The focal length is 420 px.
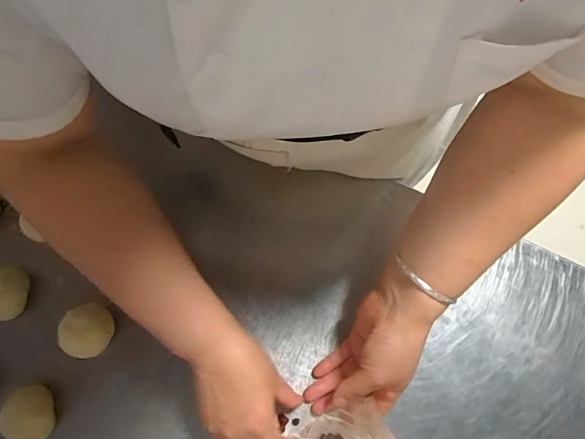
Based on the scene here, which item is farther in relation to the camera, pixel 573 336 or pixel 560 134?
pixel 573 336

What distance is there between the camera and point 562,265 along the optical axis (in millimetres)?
515

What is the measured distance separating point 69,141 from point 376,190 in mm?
376

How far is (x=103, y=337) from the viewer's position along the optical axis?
433mm

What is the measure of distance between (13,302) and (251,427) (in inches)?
11.76

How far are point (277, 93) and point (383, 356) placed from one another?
0.252m

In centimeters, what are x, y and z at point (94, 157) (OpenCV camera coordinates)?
(-16.4, -5.1, 34.1)

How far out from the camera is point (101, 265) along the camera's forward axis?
13.02 inches

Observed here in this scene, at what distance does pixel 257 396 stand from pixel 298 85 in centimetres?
26.3

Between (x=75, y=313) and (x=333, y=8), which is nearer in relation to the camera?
(x=333, y=8)

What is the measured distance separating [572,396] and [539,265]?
142 millimetres

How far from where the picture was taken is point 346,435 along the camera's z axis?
0.439 m

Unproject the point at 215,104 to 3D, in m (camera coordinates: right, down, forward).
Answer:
(-0.045, -0.066, 0.243)

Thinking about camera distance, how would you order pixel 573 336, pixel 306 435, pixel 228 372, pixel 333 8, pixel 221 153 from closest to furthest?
pixel 333 8
pixel 228 372
pixel 306 435
pixel 573 336
pixel 221 153

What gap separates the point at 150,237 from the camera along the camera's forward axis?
35.9 centimetres

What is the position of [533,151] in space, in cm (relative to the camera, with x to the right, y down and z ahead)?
(17.6, -5.0, 32.1)

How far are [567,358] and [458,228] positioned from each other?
0.260 m

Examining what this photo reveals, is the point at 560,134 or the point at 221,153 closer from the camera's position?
the point at 560,134

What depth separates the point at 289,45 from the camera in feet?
0.713

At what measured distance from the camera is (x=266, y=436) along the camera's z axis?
1.181 ft

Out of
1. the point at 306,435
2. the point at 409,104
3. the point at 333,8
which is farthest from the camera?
the point at 306,435

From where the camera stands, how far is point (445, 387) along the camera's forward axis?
0.464 m

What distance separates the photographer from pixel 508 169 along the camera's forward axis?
32.7cm
